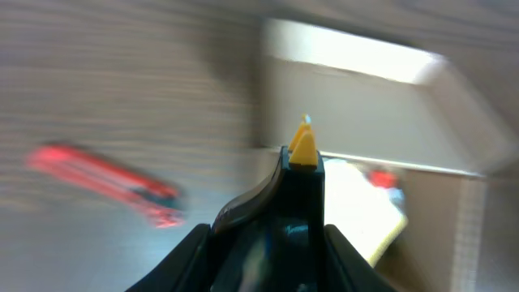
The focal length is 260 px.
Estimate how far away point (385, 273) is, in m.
0.323
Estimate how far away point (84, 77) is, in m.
0.267
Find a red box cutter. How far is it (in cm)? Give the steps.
Position in the image: (60, 159)
Edge pixels: (40, 148), (181, 215)
Span in pixels = √((181 - 40)² + (215 - 148)²) = 156 px
Physical span ≈ 15.4 cm
Depth = focal length × physical span / span in pixels = 260 × 15.4 / 156 = 25.7 cm
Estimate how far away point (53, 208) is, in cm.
26.3
